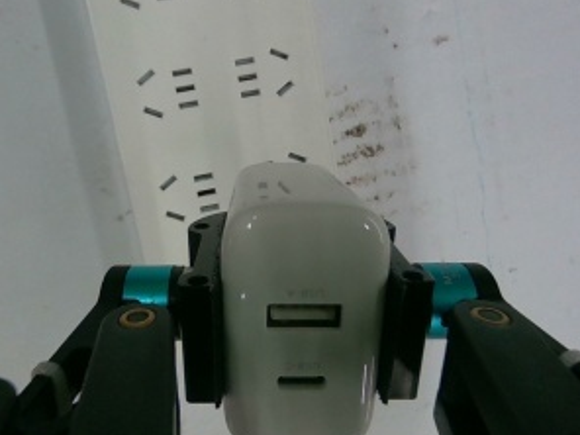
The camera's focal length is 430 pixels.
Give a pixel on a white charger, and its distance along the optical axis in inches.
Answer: <302, 312>, 3.1 inches
